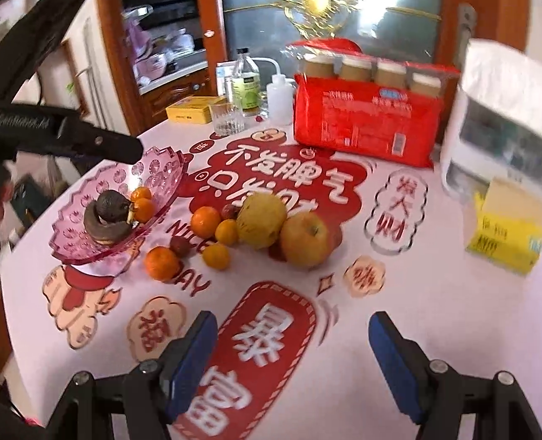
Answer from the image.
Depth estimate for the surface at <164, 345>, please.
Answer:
255 mm.
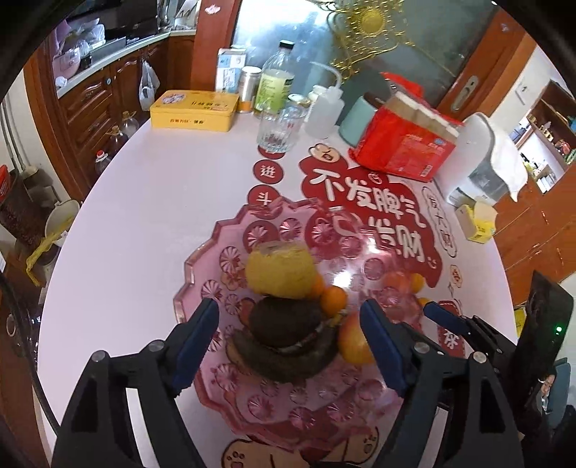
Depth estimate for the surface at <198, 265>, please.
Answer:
201 mm.
